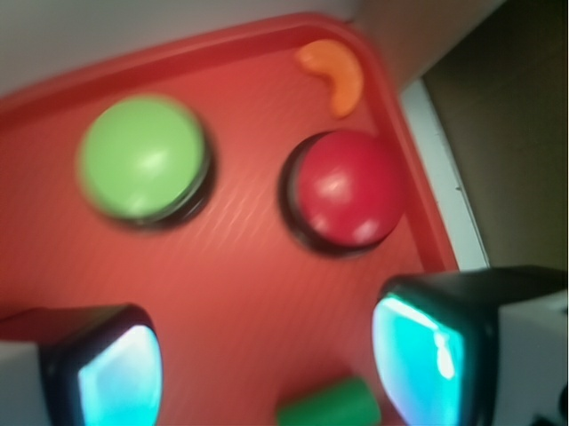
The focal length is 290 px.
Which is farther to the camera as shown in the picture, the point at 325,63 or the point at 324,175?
the point at 325,63

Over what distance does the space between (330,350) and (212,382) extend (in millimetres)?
81

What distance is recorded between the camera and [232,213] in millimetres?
200

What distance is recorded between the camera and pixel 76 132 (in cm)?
19.4

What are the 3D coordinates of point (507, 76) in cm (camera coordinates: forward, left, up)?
(17.1, -15.1, 9.0)

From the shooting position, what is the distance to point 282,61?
217 mm

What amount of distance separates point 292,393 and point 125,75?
9.60 inches

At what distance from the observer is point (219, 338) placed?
19.1cm

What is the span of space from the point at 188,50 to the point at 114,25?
48mm

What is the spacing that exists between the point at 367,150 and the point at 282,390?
167 mm

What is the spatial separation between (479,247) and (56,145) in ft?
1.075

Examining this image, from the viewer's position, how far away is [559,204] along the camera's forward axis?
163 mm

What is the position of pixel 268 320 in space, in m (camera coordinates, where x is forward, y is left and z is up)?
(0.196, 0.002, -0.070)

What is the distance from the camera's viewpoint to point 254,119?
0.209 meters

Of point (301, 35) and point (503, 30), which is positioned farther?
point (301, 35)

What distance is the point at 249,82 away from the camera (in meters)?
0.212

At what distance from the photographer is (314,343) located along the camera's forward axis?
19.8 centimetres

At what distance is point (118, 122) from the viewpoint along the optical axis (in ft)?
0.553

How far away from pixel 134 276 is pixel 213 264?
0.052 metres

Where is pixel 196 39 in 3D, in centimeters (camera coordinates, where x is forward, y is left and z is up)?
(19.7, 5.1, 12.3)
